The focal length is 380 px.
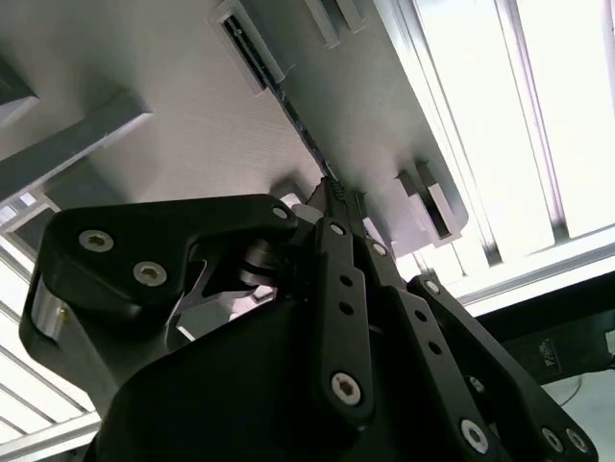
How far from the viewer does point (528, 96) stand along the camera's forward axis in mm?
183

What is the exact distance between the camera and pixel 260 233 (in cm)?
11.0

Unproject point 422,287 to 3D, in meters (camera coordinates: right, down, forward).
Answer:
(0.037, 0.019, 0.121)

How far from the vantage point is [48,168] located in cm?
12.3

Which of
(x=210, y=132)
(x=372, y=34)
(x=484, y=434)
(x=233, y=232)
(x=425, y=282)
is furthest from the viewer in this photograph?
(x=210, y=132)

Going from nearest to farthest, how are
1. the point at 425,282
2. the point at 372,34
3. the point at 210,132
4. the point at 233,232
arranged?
1. the point at 233,232
2. the point at 425,282
3. the point at 372,34
4. the point at 210,132

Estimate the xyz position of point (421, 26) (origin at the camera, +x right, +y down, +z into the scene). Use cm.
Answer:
(5.1, -9.0, 16.9)

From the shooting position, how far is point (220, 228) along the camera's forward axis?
9.9 centimetres

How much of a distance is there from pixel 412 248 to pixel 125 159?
16.8cm

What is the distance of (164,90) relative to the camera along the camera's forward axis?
18.2 cm

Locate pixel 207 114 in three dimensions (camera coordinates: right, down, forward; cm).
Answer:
(-4.9, -5.6, 18.7)

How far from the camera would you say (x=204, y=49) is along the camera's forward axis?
0.17 metres

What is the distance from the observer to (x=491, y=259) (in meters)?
0.24

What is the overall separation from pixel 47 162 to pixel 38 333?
6.7cm

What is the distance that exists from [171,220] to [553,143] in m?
0.19

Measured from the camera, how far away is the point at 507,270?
0.24 m

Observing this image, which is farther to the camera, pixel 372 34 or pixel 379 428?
pixel 372 34

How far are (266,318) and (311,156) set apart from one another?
0.13m

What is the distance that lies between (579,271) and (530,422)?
0.648 feet

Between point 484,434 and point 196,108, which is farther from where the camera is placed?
point 196,108

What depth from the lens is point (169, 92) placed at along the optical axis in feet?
0.60

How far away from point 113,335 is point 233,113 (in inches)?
5.38

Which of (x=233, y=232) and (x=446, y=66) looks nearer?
(x=233, y=232)
